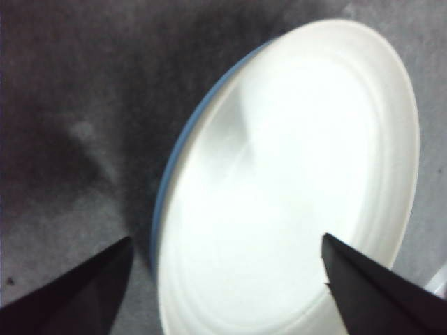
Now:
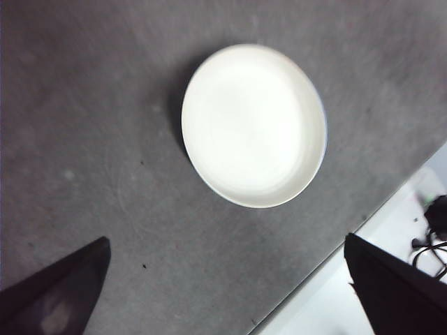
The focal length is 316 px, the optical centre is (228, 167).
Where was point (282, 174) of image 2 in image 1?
[315, 283]
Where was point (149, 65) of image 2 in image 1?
out of view
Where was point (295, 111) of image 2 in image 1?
[368, 167]
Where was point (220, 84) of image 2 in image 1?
[263, 90]
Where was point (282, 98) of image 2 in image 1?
[355, 138]
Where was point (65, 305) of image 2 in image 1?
on the gripper
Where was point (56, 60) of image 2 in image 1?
out of view
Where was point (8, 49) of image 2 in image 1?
out of view
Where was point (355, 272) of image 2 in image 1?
on the gripper
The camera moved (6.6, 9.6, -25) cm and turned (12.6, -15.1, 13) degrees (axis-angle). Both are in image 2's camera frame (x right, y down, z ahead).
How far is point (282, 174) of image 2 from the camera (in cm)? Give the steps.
Match in image 1: (315, 283)
Lens distortion: small
Without the rotation = (315, 283) rotated by (-12.6, 15.1, -13) degrees = (472, 353)
Disparity in x = 472 - 282 = 190 px
Pixels from centre = 472 - 228 = 244 px
Depth = (focal length * move right - pixels from centre * move ahead) / disparity = (316 * 6.6 - 244 * (-25)) / 190 = (2085.6 - (-6100)) / 190 = 8185.6 / 190 = 43.1 cm
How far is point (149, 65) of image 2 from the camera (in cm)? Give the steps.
Match in image 1: out of view, so can't triangulate
Depth by eye ~ 40.0 cm
